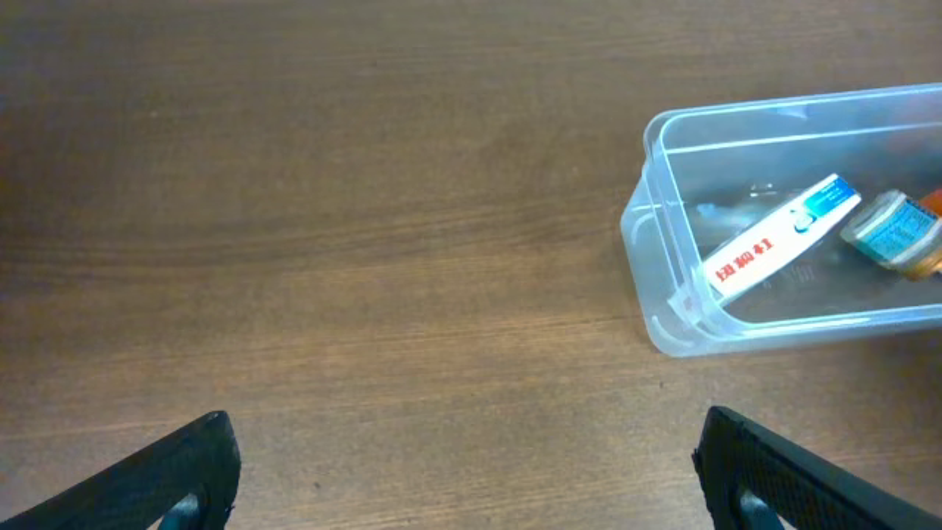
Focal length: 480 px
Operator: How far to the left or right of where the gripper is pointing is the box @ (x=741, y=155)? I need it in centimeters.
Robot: Roughly 17.3cm to the right.
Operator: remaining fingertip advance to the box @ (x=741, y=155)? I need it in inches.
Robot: About 9.3in, forward only.
